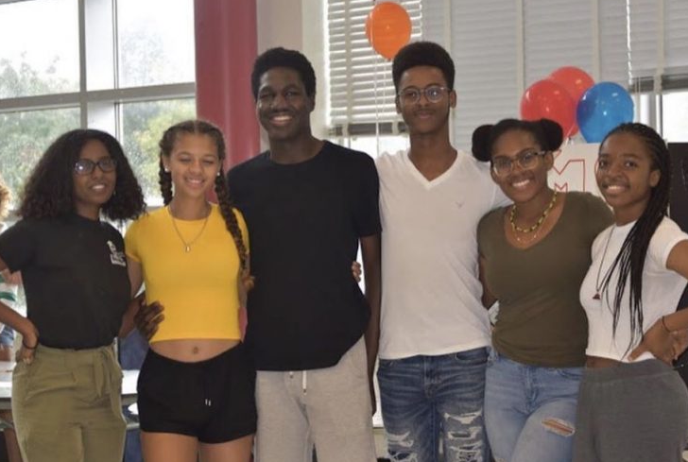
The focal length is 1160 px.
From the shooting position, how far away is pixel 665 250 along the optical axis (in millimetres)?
2769

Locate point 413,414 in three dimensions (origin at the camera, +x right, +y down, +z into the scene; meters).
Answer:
(0.19, 0.50, 3.16)

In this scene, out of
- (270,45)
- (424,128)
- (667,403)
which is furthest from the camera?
(270,45)

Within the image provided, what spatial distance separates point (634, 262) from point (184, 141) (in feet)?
4.11

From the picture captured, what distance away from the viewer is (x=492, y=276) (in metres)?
3.07

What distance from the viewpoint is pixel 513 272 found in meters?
3.00

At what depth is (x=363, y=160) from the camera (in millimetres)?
3235

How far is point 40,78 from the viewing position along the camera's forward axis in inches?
308

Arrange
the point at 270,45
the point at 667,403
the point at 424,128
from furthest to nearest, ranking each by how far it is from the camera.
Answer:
the point at 270,45 → the point at 424,128 → the point at 667,403

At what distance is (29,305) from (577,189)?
252 centimetres

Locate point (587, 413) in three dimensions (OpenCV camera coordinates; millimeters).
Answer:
(593, 445, 2812)

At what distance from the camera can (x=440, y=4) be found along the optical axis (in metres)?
5.95

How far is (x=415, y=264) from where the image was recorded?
3.15 metres

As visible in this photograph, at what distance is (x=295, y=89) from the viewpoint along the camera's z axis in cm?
320

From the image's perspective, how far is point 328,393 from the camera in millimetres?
3122

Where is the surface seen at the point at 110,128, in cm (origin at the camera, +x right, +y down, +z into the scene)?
(-153, -67, 756)

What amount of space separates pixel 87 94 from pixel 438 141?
15.3 ft

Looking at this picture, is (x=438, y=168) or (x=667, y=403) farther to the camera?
(x=438, y=168)

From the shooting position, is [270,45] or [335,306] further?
[270,45]

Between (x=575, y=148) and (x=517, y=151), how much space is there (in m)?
1.82

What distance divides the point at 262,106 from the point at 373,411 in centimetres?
91

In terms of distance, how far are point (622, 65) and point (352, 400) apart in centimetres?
294

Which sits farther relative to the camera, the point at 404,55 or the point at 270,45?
the point at 270,45
